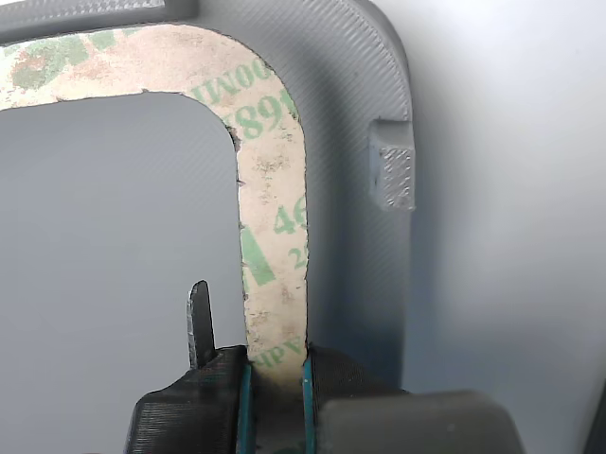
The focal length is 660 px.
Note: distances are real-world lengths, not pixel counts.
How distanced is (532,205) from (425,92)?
0.047 meters

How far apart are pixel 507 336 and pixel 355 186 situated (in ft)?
0.317

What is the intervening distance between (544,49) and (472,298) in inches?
3.22

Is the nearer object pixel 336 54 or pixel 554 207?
pixel 336 54

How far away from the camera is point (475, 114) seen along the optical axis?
0.582 feet

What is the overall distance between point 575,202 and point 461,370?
2.71 inches

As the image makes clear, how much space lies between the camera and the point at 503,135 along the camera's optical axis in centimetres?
17.9

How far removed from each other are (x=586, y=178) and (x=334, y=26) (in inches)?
3.90

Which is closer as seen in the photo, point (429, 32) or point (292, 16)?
point (292, 16)

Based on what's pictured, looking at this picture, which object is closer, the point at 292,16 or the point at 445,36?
the point at 292,16

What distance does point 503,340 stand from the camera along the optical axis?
206mm

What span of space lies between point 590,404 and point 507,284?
0.213 feet

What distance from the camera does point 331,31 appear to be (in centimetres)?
12.5

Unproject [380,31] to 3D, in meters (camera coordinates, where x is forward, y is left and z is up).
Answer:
(0.125, -0.013, 0.042)

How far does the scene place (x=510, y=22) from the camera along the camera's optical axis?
16.5 cm

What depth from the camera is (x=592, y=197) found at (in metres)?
0.183

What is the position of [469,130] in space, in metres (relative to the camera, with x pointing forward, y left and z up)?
(0.180, -0.044, 0.032)

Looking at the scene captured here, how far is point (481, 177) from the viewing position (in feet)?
0.606

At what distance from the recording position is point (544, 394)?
21.4 cm

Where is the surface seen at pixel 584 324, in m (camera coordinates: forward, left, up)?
(0.201, -0.091, -0.028)

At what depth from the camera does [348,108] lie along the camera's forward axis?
5.19 inches
